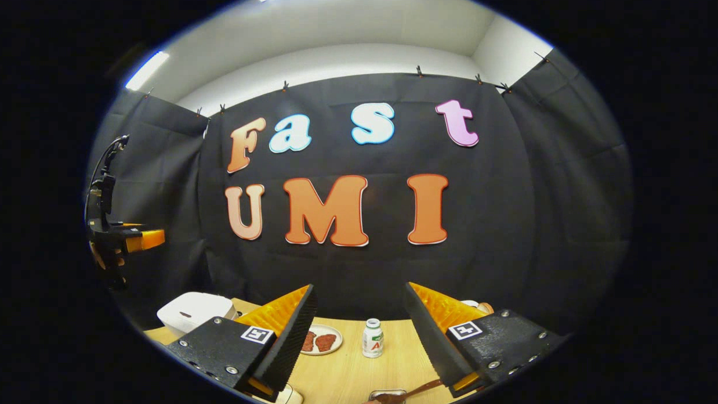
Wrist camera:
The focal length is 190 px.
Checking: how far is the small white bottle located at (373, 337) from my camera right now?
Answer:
0.365 metres.
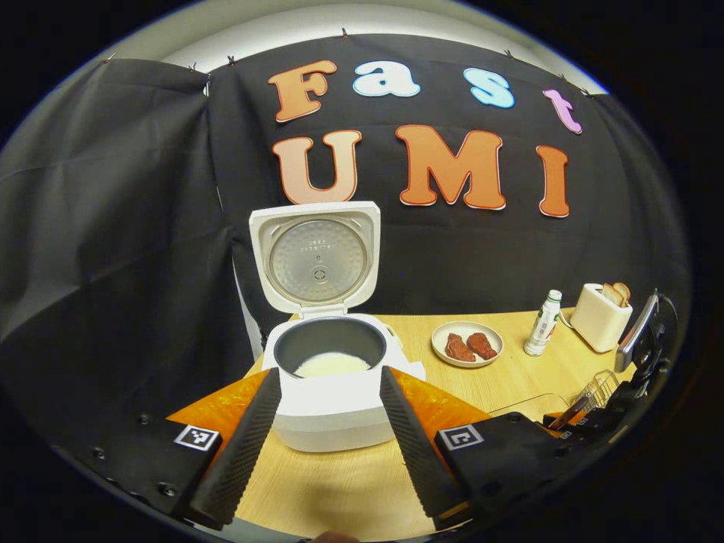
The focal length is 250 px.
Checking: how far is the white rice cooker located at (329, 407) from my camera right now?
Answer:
0.244 metres.
